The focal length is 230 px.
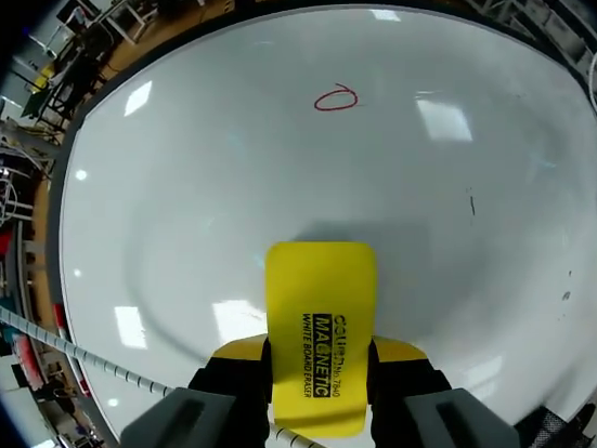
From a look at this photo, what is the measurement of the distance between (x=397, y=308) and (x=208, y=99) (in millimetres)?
203

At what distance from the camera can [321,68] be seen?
14.4 centimetres

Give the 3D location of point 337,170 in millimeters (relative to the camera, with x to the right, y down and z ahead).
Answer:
(22, -32, 130)

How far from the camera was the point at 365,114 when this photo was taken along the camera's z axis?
133mm

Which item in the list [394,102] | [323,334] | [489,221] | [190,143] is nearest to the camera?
[323,334]

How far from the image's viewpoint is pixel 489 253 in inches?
4.19

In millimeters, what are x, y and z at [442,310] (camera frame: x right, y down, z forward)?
(84, 50, 108)

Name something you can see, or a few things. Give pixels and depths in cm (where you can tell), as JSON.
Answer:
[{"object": "red ring", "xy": [336, 96]}, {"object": "eraser", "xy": [324, 333], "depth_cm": 8.7}]

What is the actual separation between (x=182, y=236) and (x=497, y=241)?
211 mm

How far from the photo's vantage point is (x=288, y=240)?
129 mm

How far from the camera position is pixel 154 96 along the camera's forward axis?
17.4 cm

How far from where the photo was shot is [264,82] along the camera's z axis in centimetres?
15.0

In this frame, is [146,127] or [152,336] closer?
[152,336]

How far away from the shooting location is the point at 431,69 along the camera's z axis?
0.13 meters

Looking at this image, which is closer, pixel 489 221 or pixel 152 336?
pixel 489 221

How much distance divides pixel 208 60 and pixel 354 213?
202 mm

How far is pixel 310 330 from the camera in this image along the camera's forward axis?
0.09m

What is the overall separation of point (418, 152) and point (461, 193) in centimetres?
3.8
